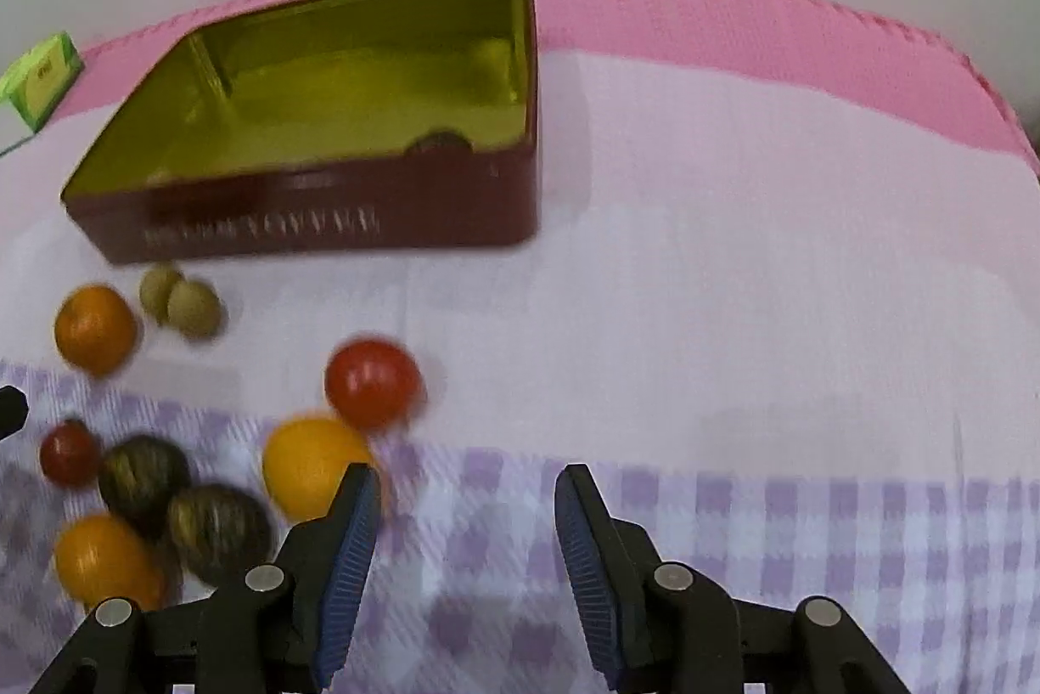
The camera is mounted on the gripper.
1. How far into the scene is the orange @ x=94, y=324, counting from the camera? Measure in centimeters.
~18.2 centimeters.
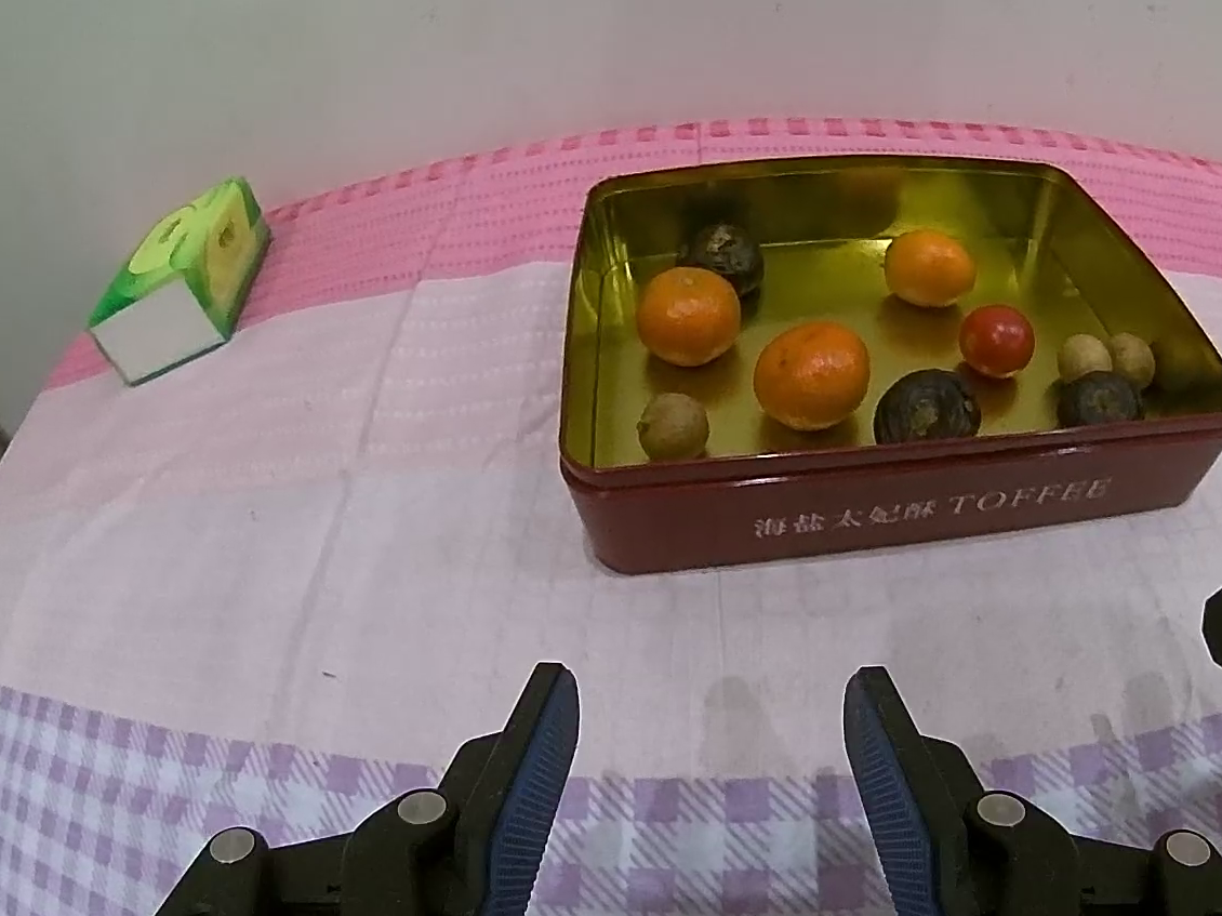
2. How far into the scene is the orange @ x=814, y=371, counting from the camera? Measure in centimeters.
~22.0 centimeters.
